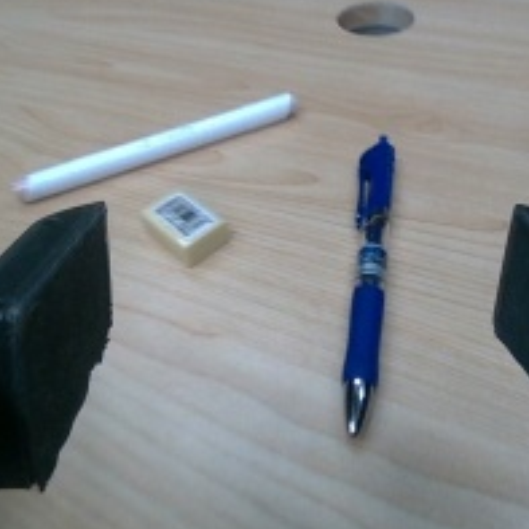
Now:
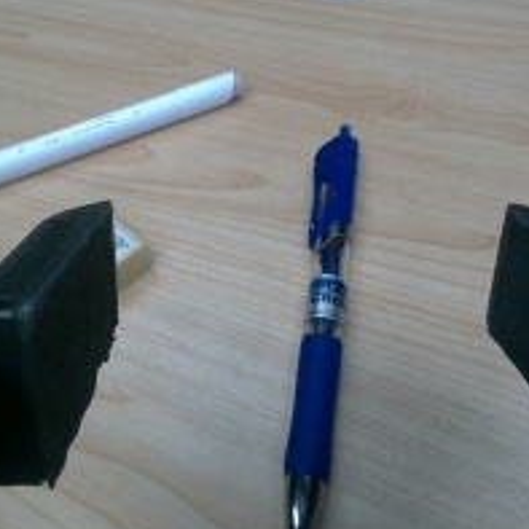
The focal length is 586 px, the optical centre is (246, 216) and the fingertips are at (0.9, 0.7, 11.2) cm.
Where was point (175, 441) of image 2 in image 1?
[255, 364]
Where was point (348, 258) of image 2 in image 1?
[388, 236]
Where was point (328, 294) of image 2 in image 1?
[374, 257]
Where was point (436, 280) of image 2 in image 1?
[460, 253]
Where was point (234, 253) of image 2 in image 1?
[295, 232]
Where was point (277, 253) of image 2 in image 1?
[330, 232]
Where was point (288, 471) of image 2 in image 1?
[345, 381]
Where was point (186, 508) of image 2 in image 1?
[266, 409]
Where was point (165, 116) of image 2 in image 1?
[233, 128]
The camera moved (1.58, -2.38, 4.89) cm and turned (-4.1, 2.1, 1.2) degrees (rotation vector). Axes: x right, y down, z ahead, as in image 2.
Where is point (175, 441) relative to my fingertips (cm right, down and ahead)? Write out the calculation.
Same point in image 1: (255, 364)
Lens distortion: small
With the camera's turn undone = (255, 364) rotated by (4.1, -2.1, -1.2) degrees = (236, 320)
Disparity in y = 320 − 441 = -121 px
Pixels from centre = 320 − 216 = 104 px
Depth = (focal length × move down − pixels from centre × move ahead) ÷ disparity = (586 × (-2.38) − 104 × 4.89) ÷ (-121) = (-1394.68 − 508.56) ÷ (-121) = -1903.24 ÷ (-121) = 15.7 cm
Right of the camera = (x − centre x) × depth ÷ focal length = (175 − 246) × 15.7 ÷ 586 = -1.9 cm
Down from the camera = (y − centre y) × depth ÷ focal length = (441 − 216) × 15.7 ÷ 586 = 6.0 cm
From the fingertips = (right, down, depth) − fingertips = (-1.9, 6.0, 15.7) − (0.9, 0.7, 11.2) = (-2.8, 5.3, 4.5) cm
Between the fingers? no
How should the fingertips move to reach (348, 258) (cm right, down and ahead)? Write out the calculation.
Same point in image 1: (388, 236)
Lens distortion: small
With the camera's turn undone = (388, 236) rotated by (4.1, -2.1, -1.2) degrees = (365, 191)
Disparity in y = 191 − 258 = -67 px
Pixels from centre = 191 − 216 = -25 px
Depth = (focal length × move down − pixels from centre × move ahead) ÷ disparity = (586 × (-2.38) − (-25) × 4.89) ÷ (-67) = (-1394.68 − (-122.25)) ÷ (-67) = -1272.43 ÷ (-67) = 19.0 cm
Right of the camera = (x − centre x) × depth ÷ focal length = (348 − 246) × 19.0 ÷ 586 = 3.3 cm
Down from the camera = (y − centre y) × depth ÷ focal length = (258 − 216) × 19.0 ÷ 586 = 1.4 cm
From the fingertips = (right, down, depth) − fingertips = (3.3, 1.4, 19.0) − (0.9, 0.7, 11.2) = (2.4, 0.7, 7.8) cm
Between the fingers? no
